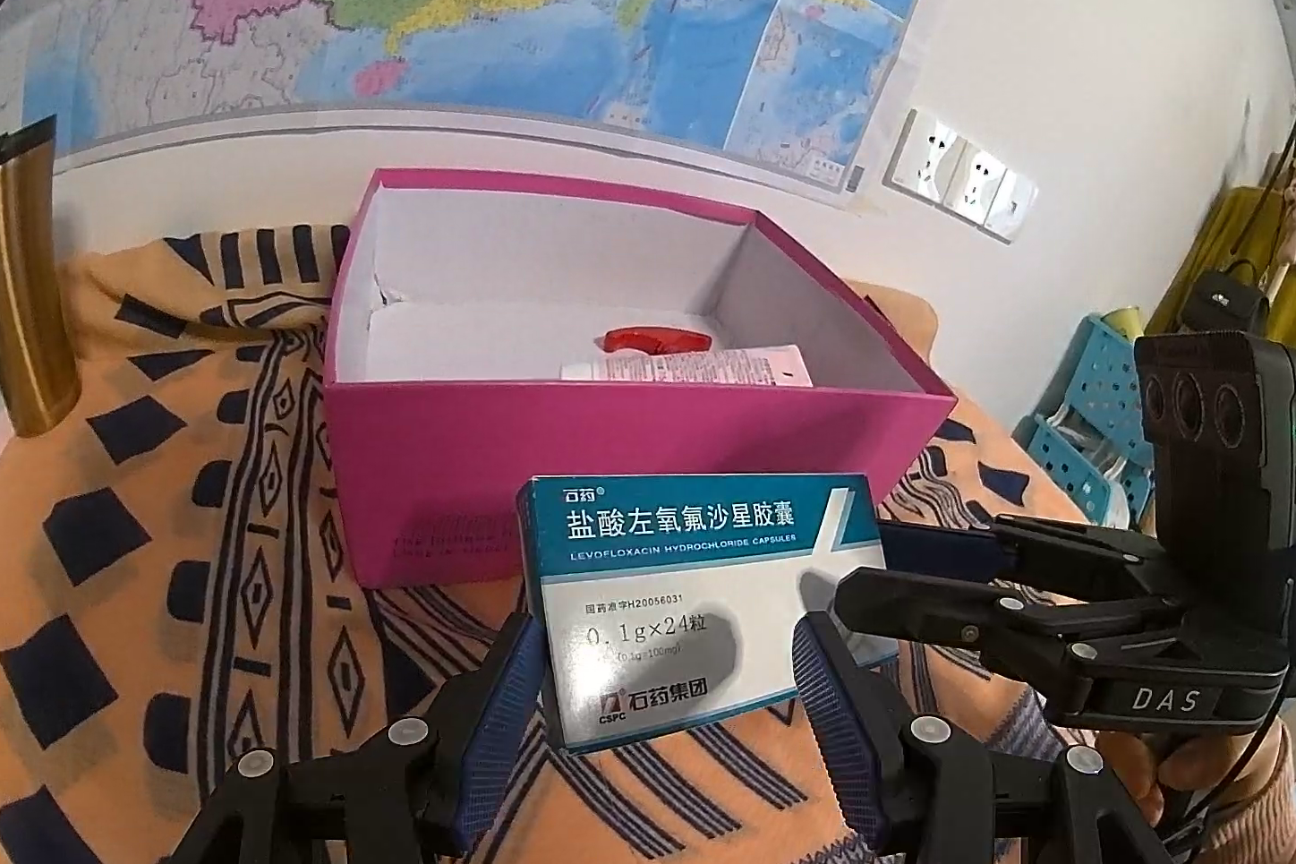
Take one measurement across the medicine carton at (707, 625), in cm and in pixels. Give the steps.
Actual span ~ 6.4 cm
Endpoints: (697, 475), (715, 722)
Span in pixels = sqrt((715 - 697)**2 + (722 - 475)**2) = 248 px
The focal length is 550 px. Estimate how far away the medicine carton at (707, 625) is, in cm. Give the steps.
Depth = focal length * actual span / span in pixels = 550 * 6.4 / 248 = 14.2 cm
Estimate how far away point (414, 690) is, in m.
0.180
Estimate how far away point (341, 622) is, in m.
0.188
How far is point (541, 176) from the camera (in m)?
0.322
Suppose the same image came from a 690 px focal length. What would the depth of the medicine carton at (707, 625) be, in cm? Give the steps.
Depth = focal length * actual span / span in pixels = 690 * 6.4 / 248 = 17.8 cm
